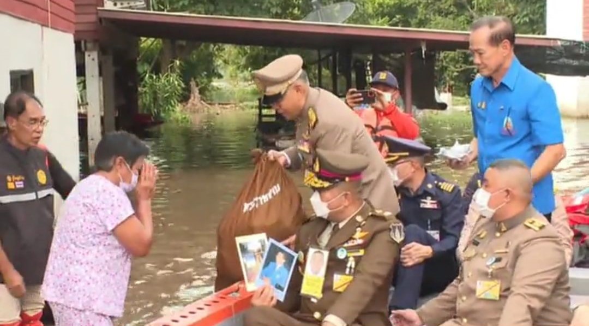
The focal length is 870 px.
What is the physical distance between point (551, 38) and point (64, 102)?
916 cm

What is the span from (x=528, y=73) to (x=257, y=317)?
1685 mm

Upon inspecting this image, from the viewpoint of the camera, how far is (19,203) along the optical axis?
4508 mm

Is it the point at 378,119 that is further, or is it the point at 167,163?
the point at 167,163

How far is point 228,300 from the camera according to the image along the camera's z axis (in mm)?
4039

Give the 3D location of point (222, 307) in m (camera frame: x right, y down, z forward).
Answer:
(-0.32, 0.65, 3.93)

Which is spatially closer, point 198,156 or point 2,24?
point 2,24

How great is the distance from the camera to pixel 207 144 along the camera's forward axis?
21.5 metres

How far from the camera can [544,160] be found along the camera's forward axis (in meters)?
3.95

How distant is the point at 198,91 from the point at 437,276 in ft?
119

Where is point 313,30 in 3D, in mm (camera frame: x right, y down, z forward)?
(348, -2384, 15695)

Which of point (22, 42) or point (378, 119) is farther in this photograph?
point (22, 42)

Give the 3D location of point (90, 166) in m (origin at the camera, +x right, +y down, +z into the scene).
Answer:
(-3.46, 0.06, 14.77)

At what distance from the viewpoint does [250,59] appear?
38.9 meters

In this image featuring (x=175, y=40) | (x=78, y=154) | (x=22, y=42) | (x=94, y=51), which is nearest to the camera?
(x=22, y=42)

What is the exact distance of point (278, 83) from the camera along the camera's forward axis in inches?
159

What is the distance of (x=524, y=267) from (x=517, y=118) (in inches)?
35.4

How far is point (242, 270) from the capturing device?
4.25 metres

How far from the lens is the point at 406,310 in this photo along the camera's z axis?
13.1 ft

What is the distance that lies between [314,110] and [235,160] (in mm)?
13386

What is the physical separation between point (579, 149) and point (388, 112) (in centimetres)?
1307

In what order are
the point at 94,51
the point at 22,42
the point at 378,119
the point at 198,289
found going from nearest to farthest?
the point at 378,119 < the point at 198,289 < the point at 22,42 < the point at 94,51

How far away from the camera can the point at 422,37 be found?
52.5 ft
